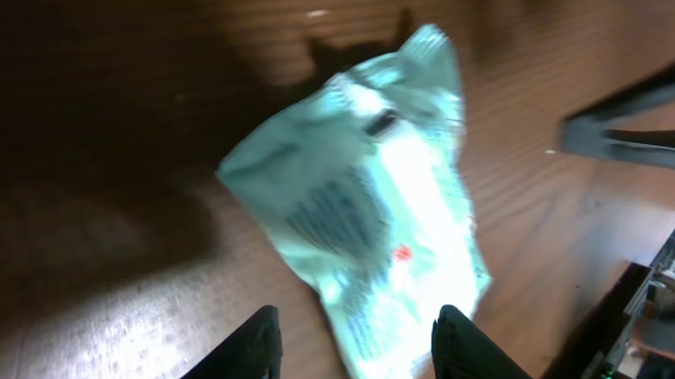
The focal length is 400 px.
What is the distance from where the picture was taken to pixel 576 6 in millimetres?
211

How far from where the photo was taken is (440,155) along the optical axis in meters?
0.113

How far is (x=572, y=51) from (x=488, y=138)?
0.093 m

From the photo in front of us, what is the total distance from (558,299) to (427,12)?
0.284m

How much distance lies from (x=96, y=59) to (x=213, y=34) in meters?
0.026

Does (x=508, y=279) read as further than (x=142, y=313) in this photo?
Yes

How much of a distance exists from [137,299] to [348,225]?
0.182 feet

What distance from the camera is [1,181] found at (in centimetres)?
7.7

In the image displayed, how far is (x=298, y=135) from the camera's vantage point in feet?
0.337

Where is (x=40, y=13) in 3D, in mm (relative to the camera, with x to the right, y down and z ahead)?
(-55, -32, 74)

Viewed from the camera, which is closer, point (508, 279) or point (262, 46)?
point (262, 46)

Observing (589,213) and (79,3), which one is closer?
(79,3)

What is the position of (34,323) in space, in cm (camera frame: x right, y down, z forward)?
(-6.5, 2.9, 8.6)

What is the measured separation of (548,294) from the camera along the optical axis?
301 millimetres

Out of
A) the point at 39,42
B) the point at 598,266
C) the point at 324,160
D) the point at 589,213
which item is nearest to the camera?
the point at 39,42

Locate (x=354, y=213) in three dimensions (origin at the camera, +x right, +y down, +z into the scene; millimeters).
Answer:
(5, 6, 102)

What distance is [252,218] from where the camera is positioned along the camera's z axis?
114 mm

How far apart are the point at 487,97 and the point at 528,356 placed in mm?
235

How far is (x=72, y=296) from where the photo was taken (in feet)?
0.293

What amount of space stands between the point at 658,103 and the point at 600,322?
37.7 cm

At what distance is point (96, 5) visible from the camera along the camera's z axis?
0.079m

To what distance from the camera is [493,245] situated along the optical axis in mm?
219

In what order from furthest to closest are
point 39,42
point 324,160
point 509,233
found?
point 509,233 → point 324,160 → point 39,42
